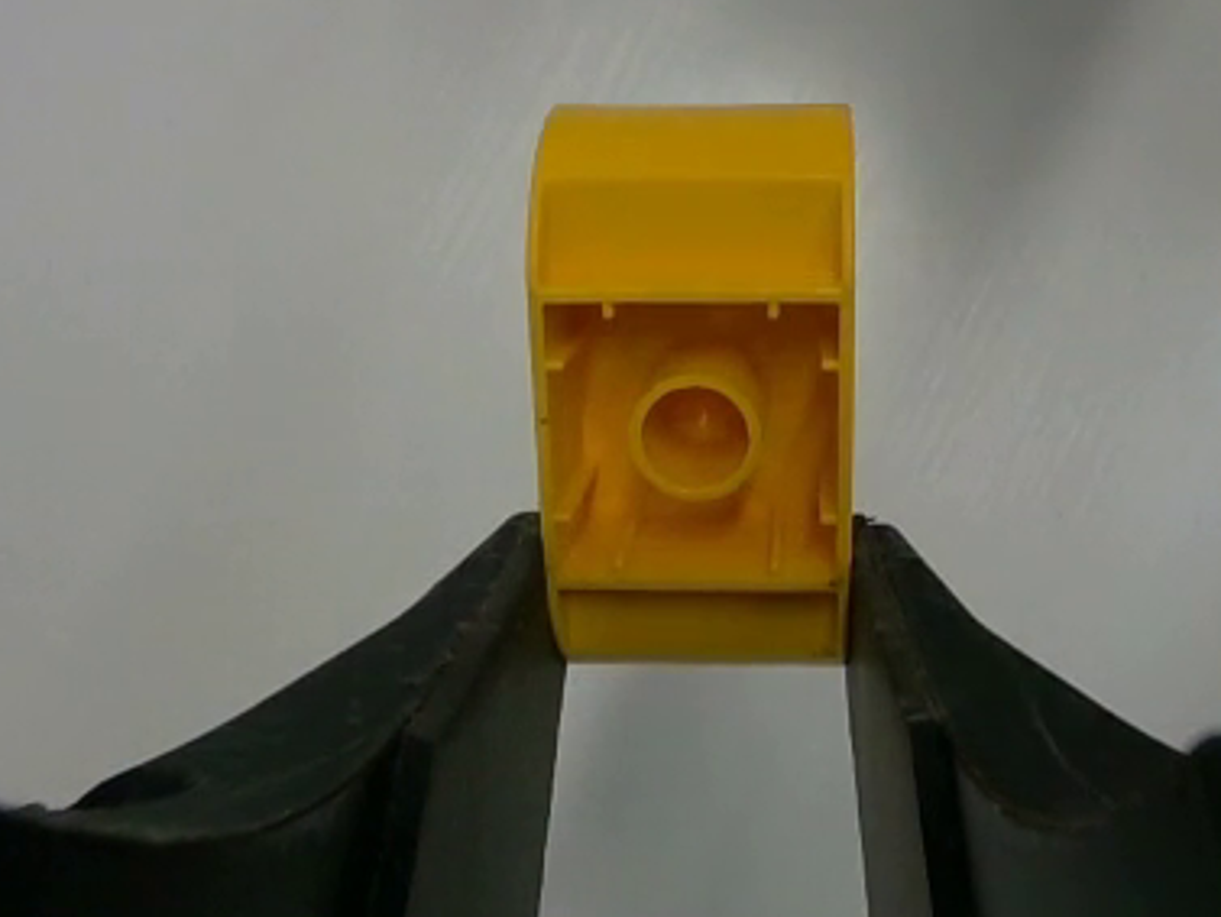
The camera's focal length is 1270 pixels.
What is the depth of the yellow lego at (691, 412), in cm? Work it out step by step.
True size ≈ 5.7 cm
Edges: (691, 108), (691, 659)
Size in the image = 659 - 108 = 551 px
Distance = focal length × true size / size in the image = 1270 × 5.7 / 551 = 13.1 cm
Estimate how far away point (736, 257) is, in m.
0.120
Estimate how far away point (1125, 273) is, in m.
0.351
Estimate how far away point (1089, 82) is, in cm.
35.4
